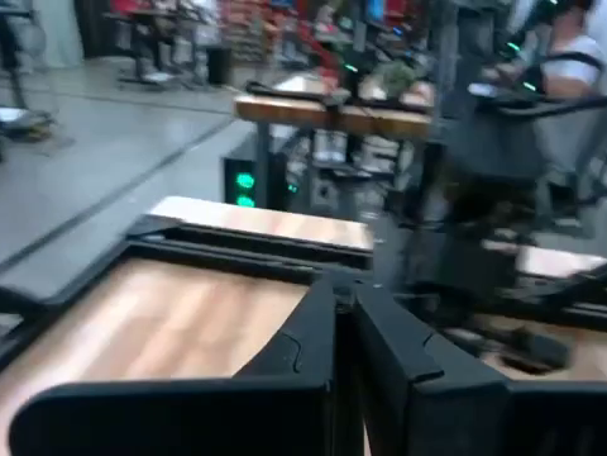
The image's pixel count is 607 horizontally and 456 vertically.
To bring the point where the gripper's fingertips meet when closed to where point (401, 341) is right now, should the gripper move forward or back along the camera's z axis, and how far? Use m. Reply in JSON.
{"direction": "back", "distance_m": 0.038}

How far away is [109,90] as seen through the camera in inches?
189.12

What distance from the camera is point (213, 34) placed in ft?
16.109

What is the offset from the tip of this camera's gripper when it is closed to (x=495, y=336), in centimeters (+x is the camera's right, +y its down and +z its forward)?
(13.3, 6.3, 19.7)

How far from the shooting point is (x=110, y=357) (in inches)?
14.54

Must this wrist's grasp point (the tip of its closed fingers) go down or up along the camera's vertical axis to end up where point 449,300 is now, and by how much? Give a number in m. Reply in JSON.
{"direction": "down", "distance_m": 0.038}

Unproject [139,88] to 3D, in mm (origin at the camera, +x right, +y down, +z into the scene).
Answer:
(-2028, -1732, 5127)

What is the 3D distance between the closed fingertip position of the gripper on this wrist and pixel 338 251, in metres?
0.411

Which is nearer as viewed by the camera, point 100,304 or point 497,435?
point 497,435

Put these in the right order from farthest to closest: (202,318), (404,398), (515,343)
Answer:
(202,318) > (515,343) > (404,398)

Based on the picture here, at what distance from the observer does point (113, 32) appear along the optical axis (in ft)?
16.873

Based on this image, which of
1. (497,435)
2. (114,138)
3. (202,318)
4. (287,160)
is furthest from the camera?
(114,138)

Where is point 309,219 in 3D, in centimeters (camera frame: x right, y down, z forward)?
(0.9, -1.2, 61.8)

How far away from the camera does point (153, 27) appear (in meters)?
4.981

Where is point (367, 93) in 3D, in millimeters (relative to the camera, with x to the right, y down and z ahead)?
(250, -525, 1593)

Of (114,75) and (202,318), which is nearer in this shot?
(202,318)

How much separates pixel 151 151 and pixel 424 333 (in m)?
3.436

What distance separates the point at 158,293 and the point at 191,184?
2381 millimetres

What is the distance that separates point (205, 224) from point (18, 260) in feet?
5.761

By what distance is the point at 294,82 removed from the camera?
1781 mm

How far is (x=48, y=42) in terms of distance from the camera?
4.731 m

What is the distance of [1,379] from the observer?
34.2 cm

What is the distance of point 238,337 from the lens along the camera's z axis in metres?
0.400

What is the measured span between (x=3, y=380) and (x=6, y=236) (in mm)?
2091

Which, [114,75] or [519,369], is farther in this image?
[114,75]

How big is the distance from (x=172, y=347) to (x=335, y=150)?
243.6 cm

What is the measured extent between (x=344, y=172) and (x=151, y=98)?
10.770ft
